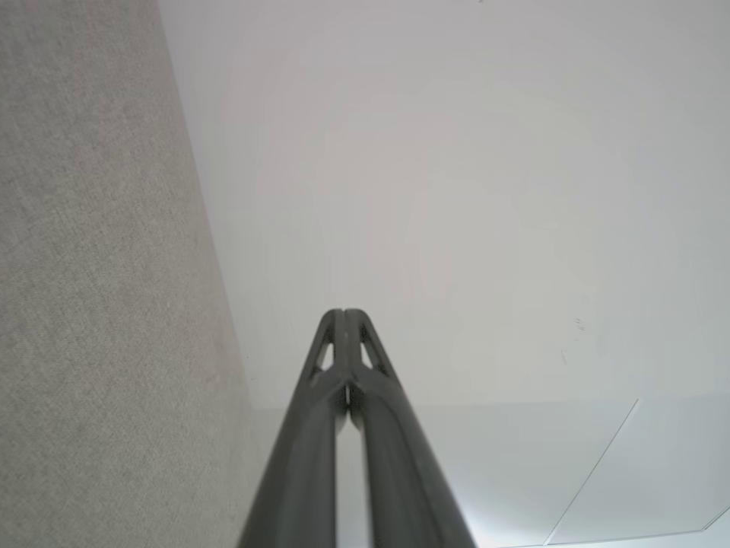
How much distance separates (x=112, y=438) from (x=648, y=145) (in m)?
0.636

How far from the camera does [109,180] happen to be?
21.5cm

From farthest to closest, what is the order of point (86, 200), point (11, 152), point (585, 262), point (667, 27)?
point (585, 262), point (667, 27), point (86, 200), point (11, 152)

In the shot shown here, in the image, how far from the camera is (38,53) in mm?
161

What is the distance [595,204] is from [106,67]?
1.903 ft

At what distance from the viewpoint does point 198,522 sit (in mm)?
336

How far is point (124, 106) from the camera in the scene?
0.232 meters

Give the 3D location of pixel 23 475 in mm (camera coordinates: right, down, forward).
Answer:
(-154, 91, 158)

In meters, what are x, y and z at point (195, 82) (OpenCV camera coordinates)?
(-0.224, -0.253, 0.472)

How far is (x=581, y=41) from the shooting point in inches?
17.07

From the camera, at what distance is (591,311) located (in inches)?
25.11

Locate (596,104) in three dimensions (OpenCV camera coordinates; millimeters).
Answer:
(289, -212, 467)

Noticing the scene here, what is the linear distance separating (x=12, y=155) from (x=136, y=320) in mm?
123

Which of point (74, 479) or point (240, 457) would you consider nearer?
point (74, 479)

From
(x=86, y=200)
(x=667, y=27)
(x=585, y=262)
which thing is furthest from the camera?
(x=585, y=262)

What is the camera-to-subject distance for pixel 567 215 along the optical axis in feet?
1.798

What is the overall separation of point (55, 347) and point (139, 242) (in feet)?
0.301

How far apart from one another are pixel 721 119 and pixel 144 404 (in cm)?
68.7

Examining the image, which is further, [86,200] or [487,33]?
[487,33]

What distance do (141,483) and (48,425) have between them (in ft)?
0.330

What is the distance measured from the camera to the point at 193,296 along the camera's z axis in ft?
1.109

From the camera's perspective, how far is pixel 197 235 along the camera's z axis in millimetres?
354
